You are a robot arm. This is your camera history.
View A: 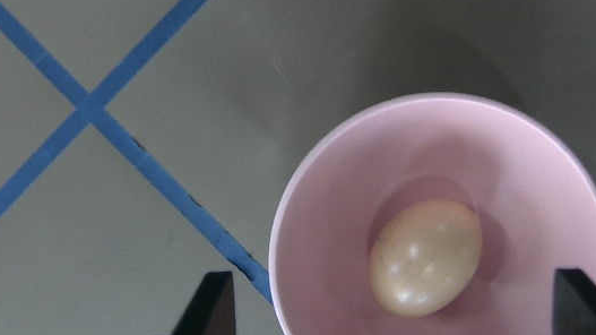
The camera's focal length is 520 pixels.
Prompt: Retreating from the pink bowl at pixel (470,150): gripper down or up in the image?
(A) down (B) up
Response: (A) down

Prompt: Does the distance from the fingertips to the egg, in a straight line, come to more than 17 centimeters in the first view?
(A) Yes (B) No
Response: (B) No

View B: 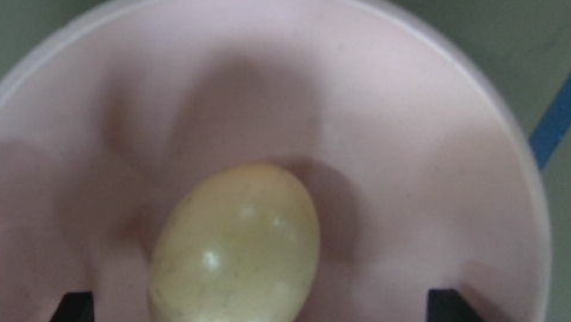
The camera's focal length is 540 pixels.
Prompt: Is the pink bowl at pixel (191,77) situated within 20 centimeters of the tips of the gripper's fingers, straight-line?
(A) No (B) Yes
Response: (B) Yes

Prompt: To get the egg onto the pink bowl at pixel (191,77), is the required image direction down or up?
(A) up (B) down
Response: (A) up

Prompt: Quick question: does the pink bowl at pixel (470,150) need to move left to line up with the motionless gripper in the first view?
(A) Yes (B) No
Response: (A) Yes

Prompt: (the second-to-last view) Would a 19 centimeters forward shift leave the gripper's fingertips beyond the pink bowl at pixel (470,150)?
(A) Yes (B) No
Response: (A) Yes

